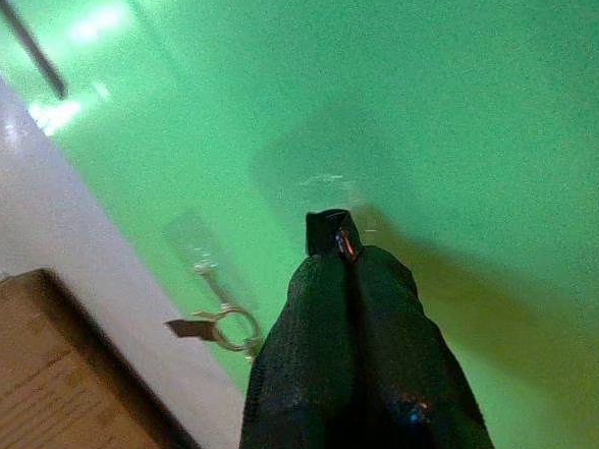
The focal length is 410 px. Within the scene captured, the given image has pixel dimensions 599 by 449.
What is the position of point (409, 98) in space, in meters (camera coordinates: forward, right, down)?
(0.076, 0.020, -0.023)

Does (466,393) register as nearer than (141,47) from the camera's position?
Yes

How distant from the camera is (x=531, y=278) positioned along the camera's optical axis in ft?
0.262

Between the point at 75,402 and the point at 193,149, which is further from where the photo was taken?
the point at 75,402

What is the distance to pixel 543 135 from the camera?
6.5 centimetres

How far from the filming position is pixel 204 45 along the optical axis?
10.5 centimetres

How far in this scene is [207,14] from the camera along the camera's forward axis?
98 millimetres

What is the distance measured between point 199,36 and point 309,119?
0.122 feet

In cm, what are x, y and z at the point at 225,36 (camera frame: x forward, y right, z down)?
(9.8, -1.7, -4.5)

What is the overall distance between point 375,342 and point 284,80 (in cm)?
6.1

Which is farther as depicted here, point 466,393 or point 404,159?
point 404,159

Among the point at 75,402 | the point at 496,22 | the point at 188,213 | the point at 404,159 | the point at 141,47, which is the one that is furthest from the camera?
the point at 75,402

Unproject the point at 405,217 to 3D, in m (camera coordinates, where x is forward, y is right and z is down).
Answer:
(0.092, 0.024, -0.002)

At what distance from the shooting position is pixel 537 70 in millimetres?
60

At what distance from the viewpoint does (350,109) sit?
0.086 meters

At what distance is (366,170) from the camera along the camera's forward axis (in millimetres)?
92

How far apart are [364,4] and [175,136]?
0.088 meters

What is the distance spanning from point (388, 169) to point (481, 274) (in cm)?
3.0

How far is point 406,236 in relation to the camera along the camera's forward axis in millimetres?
95

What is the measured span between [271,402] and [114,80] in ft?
0.448

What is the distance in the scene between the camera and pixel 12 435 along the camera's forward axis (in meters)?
0.568

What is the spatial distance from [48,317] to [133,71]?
57.0 cm

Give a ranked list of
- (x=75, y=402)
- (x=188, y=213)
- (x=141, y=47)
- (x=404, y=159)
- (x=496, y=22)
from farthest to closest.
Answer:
(x=75, y=402) → (x=188, y=213) → (x=141, y=47) → (x=404, y=159) → (x=496, y=22)
